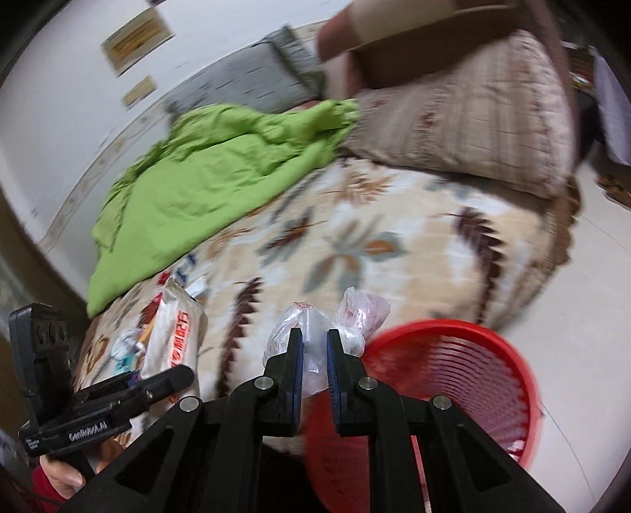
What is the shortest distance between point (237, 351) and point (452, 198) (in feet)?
1.296

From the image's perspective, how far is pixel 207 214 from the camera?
0.702 m

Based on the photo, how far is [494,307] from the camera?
263 mm

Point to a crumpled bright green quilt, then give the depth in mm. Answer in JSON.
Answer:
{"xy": [196, 189], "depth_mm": 724}

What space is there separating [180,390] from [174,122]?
1.054 metres

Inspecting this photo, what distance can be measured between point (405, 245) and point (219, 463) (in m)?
0.318

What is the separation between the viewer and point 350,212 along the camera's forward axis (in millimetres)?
432

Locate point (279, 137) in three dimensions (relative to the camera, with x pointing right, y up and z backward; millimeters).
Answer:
(-100, 419, -661)

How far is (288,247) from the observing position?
0.448m

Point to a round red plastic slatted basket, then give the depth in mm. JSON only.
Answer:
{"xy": [473, 374], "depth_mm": 194}

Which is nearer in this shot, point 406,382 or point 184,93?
point 406,382

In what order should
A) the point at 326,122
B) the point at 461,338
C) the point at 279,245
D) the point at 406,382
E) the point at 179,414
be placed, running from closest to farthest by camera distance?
the point at 179,414, the point at 461,338, the point at 406,382, the point at 279,245, the point at 326,122

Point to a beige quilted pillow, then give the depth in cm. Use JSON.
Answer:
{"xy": [473, 118], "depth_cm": 27.2}

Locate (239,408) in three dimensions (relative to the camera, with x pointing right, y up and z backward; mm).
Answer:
(-24, -44, -68)

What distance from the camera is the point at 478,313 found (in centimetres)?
25.8

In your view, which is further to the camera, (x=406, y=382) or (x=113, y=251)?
(x=113, y=251)

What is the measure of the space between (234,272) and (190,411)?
1.375 ft

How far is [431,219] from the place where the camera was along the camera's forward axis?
31.6 centimetres

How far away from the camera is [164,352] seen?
0.155 m

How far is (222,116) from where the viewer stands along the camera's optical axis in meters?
0.697

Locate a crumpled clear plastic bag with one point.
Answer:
(355,315)
